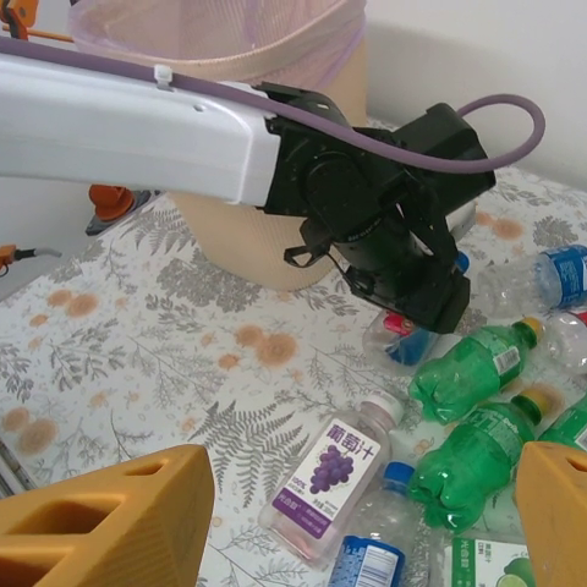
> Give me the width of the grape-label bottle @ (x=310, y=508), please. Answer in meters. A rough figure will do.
That'd be about 0.06 m.
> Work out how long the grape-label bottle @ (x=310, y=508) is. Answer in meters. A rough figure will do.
I'd say 0.15 m.
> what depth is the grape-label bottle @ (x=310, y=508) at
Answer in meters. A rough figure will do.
Maybe 0.39 m.
